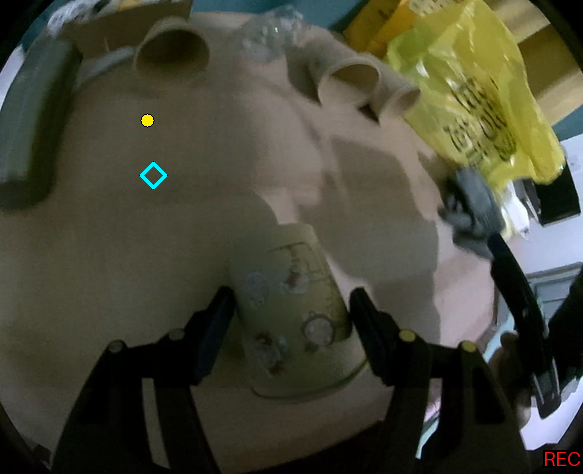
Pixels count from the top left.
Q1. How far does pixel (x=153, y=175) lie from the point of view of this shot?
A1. 142 mm.

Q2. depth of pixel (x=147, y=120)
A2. 146 mm.

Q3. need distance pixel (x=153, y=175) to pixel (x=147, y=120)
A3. 59 mm.

